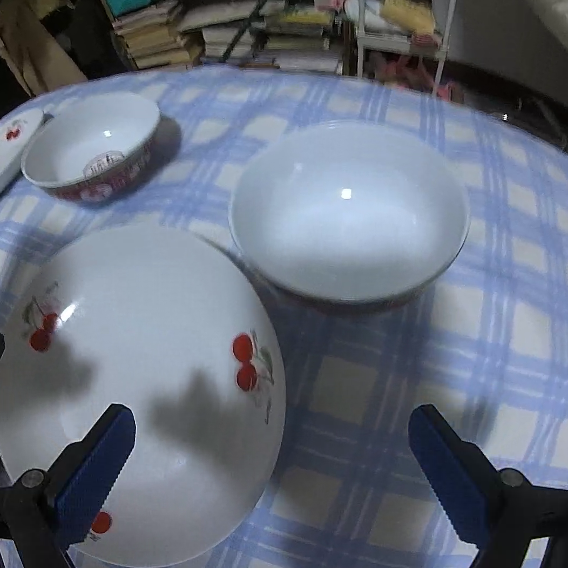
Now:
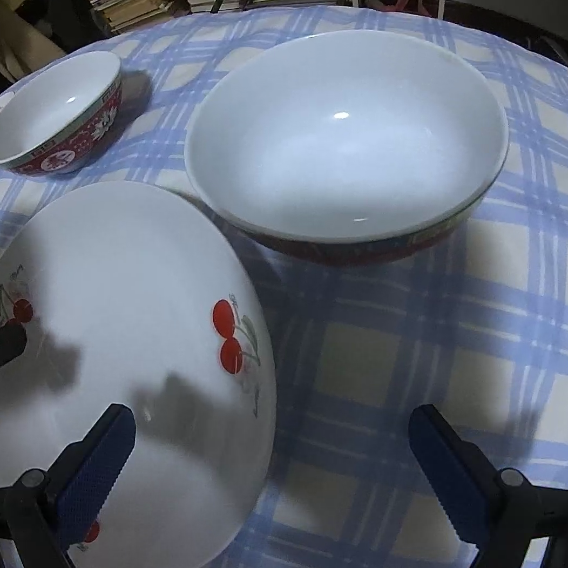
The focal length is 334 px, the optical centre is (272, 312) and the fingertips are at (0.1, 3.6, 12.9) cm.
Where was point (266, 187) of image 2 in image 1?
[286, 248]
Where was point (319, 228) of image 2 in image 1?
[326, 287]
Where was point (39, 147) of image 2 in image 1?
[85, 180]
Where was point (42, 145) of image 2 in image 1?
[89, 179]
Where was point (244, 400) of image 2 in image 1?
[256, 411]
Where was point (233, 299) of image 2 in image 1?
[253, 334]
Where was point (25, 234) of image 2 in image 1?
[64, 255]
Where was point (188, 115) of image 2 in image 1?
[217, 172]
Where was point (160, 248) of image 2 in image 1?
[190, 285]
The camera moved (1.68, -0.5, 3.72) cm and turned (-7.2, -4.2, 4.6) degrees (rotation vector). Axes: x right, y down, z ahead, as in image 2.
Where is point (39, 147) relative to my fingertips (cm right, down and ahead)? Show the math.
In image 1: (85, 180)
Lens distortion: too large to triangulate
Depth by eye ≈ 13.7 cm
Right of the camera ≈ -13.2 cm
Down from the camera ≈ -9.4 cm
From the fingertips = (right, down, depth) − fingertips = (-13.2, -9.4, 13.7) − (0.1, 3.6, 12.9) = (-13.3, -13.0, 0.8) cm
Between the fingers? no
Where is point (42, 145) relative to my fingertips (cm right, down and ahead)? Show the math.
In image 1: (89, 179)
Lens distortion: too large to triangulate
Depth by eye ≈ 13.7 cm
Right of the camera ≈ -13.0 cm
Down from the camera ≈ -9.4 cm
From the fingertips = (right, down, depth) − fingertips = (-13.0, -9.4, 13.7) − (0.1, 3.6, 12.9) = (-13.1, -13.0, 0.8) cm
Between the fingers? no
